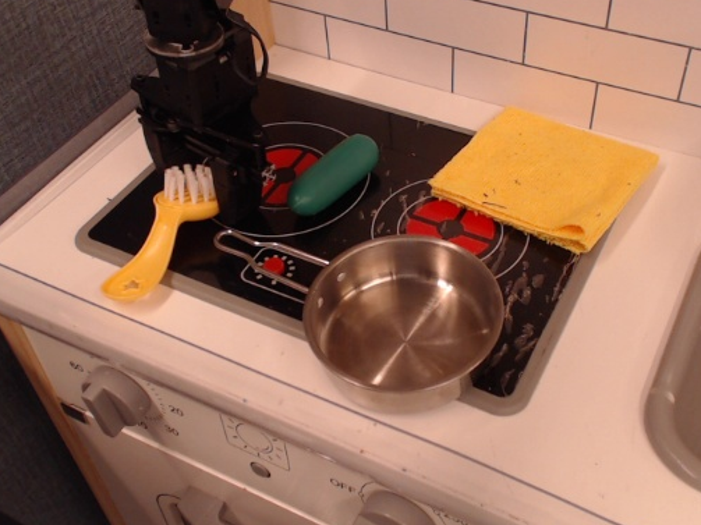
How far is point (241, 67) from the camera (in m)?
0.465
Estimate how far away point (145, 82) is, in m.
0.487
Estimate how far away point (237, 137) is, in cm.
45.1
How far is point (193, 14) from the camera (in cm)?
41.9
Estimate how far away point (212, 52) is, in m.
0.434
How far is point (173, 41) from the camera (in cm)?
43.1
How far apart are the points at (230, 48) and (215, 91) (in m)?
0.024
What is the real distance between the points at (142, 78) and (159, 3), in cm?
8.3
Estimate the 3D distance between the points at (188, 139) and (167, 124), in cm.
1.7
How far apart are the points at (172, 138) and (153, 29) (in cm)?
8.2
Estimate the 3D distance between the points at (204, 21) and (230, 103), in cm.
5.5
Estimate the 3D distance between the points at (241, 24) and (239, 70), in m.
0.025
